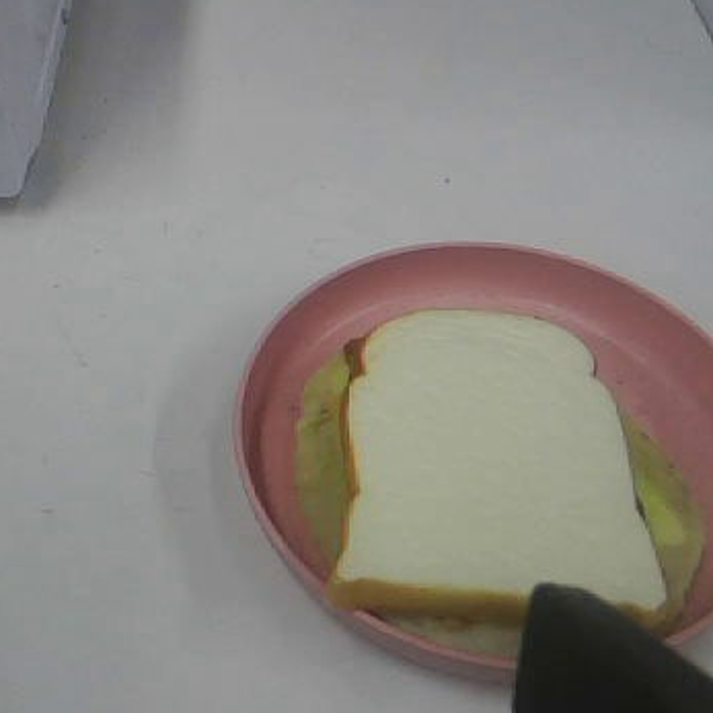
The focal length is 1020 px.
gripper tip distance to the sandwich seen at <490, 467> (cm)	26
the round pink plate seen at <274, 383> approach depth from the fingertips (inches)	12
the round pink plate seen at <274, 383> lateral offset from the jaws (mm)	29 right
